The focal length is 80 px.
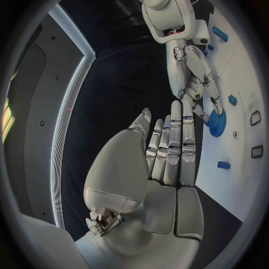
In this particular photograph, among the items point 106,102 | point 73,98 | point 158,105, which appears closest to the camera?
point 158,105

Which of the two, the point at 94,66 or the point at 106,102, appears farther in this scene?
the point at 94,66

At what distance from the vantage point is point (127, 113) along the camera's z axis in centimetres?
62.0

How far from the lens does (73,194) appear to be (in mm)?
672

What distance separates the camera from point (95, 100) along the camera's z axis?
0.771 metres

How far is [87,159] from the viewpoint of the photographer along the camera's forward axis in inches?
26.50

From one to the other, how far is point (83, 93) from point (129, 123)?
878 millimetres

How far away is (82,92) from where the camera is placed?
0.915 m

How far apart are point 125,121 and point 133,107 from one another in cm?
11.6

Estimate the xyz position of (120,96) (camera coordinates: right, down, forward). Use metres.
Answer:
(-0.139, -0.292, 0.673)

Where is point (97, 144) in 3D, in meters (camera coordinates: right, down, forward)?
(-0.351, 0.072, 0.659)

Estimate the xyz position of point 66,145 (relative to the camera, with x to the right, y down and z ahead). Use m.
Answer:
(-0.995, 0.118, 0.842)

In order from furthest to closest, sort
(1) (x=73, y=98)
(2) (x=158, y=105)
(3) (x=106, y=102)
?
1. (1) (x=73, y=98)
2. (3) (x=106, y=102)
3. (2) (x=158, y=105)

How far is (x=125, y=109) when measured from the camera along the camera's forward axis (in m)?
0.633

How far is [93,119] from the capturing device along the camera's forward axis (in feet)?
2.394

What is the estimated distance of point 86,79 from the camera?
0.963m

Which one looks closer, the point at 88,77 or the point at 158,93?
the point at 158,93

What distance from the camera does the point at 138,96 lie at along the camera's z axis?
2.026 ft

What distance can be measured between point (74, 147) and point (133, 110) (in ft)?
2.619

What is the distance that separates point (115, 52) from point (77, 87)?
2.384 feet

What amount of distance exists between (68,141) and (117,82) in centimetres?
93.6

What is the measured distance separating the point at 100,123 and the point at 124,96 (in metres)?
0.309

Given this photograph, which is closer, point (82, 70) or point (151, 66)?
point (151, 66)
